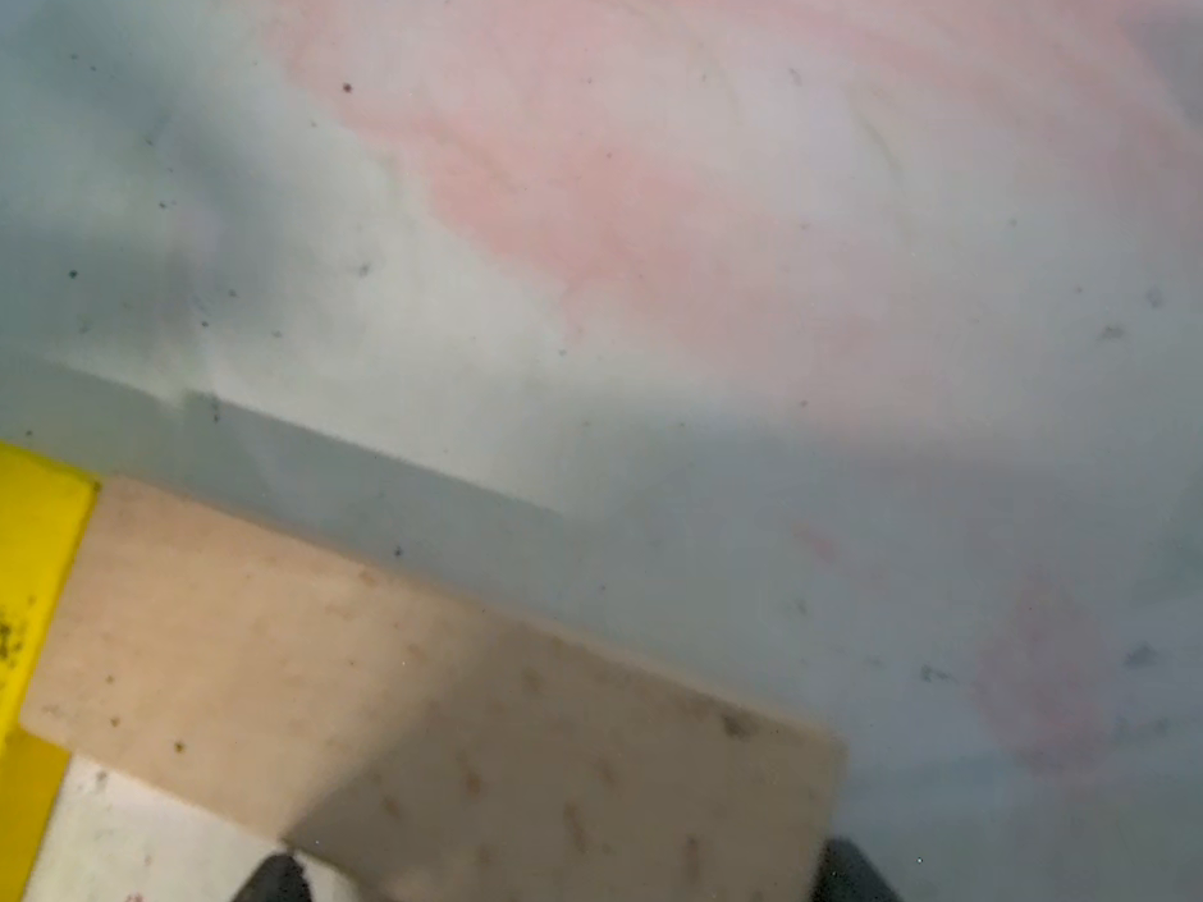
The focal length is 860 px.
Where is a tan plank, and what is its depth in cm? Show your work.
Position in the image: (585, 809)
Edges: (55, 618), (806, 900)
Size in pixels = sqrt((806 - 55)**2 + (900 - 618)**2) = 802 px
True size ~ 8.8 cm
Distance from the camera = focal length * true size / size in pixels = 860 * 8.8 / 802 = 9.4 cm
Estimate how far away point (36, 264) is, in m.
0.13
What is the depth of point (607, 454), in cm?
11.2
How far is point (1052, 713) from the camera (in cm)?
9.8
